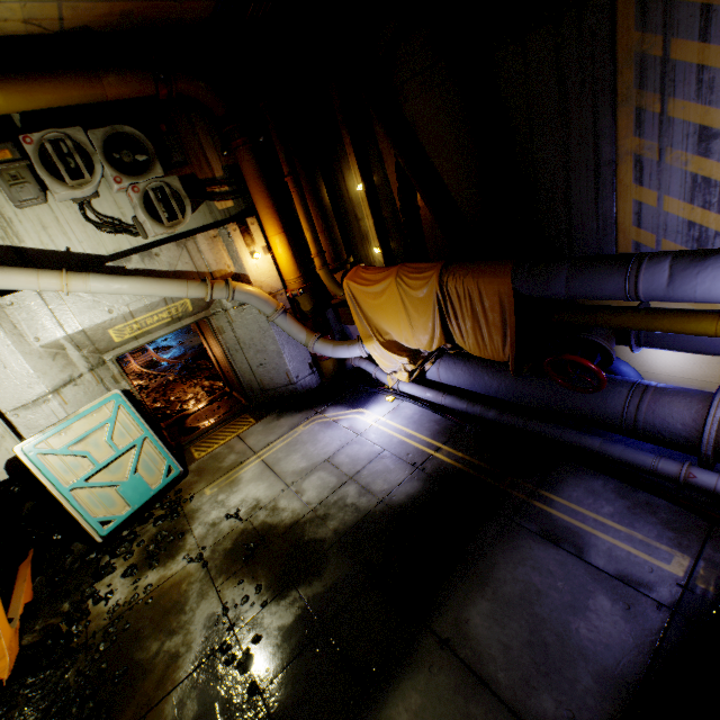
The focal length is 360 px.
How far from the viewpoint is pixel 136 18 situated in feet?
18.2

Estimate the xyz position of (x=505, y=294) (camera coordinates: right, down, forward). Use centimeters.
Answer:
(197, -89, 486)

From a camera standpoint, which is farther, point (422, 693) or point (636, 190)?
point (636, 190)

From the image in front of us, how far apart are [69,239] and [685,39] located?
845cm

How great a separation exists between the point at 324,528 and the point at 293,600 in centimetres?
95

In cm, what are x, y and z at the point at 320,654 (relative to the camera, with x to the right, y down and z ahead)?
(-39, 290, 355)

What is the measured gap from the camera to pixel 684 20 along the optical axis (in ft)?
11.2

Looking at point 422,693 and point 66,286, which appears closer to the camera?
point 422,693

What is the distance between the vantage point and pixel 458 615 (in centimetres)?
349

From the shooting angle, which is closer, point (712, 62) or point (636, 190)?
point (712, 62)

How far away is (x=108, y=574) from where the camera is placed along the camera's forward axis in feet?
17.5

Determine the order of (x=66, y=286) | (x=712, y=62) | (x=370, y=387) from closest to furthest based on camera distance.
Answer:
(x=712, y=62)
(x=66, y=286)
(x=370, y=387)

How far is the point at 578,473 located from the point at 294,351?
597 cm

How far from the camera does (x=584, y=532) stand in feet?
12.6

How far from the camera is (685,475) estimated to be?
12.3ft

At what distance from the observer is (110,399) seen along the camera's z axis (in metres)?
6.30

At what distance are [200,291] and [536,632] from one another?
6.84 metres

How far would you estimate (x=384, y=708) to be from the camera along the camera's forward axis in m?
3.04

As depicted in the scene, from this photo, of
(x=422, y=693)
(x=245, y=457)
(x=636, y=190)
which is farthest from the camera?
(x=245, y=457)

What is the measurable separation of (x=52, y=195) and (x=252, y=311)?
12.0 ft

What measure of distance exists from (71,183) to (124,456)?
14.6ft

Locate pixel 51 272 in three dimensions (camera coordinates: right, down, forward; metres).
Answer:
(-4.73, -1.34, 5.52)

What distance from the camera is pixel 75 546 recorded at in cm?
618
